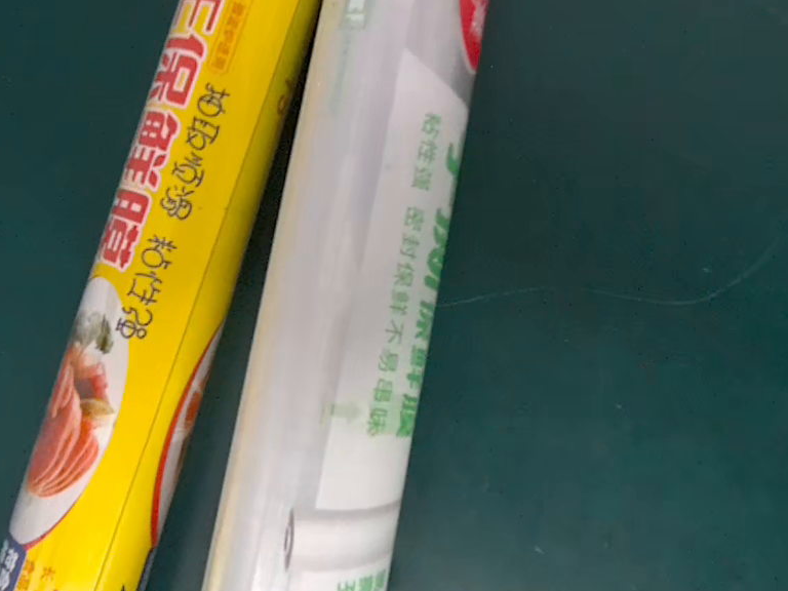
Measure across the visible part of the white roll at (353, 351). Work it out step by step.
True span ≈ 4.5 cm
Edges: (256, 332), (424, 366)
Span in pixels = √((424 − 256)² + (366 − 332)²) = 171 px
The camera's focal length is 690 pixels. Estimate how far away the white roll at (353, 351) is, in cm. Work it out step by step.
Distance from the camera = focal length × true span ÷ span in pixels = 690 × 4.5 ÷ 171 = 18.2 cm
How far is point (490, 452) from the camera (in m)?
0.21
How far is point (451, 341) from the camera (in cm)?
21.5
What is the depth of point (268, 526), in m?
0.17
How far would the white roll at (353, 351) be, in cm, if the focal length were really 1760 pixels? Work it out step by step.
Distance from the camera = focal length × true span ÷ span in pixels = 1760 × 4.5 ÷ 171 = 46.3 cm
